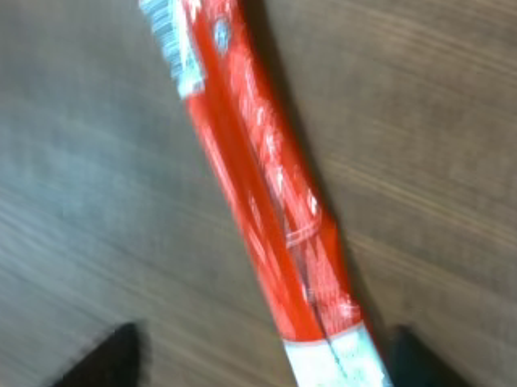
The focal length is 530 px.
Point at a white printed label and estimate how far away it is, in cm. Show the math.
Position in the image: (340, 370)
Edges: (295, 378), (379, 359)
Apparent span = sqrt((379 - 295)^2 + (378 - 359)^2) = 86 px
Real span ≈ 2.8 cm
Distance from the camera = focal length * real span / apparent span = 530 * 2.8 / 86 = 17.3 cm
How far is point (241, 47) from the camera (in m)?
0.142
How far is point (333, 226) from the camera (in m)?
0.156
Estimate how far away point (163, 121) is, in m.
0.168
